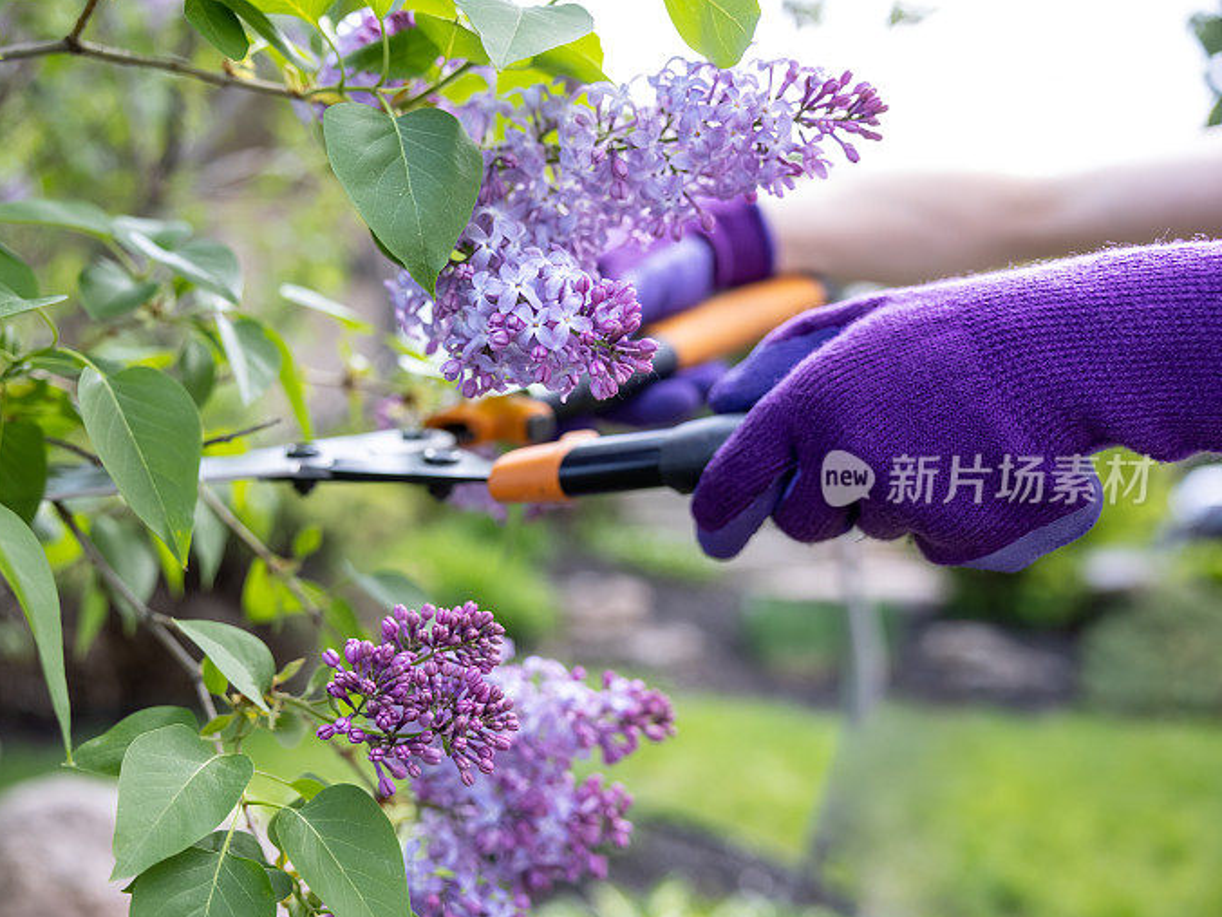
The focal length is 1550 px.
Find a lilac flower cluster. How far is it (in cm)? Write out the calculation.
Pixel: (610, 198)
Edge pixels: (422, 339), (848, 75)
Span in the image = √((848 − 422)² + (339 − 75)²) = 501 px
Actual span ≈ 16.3 cm
Distance from the camera = focal length × actual span / span in the image = 1550 × 16.3 / 501 = 50.4 cm
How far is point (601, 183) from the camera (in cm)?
51.8
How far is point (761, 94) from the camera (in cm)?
49.7
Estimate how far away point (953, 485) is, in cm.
51.6
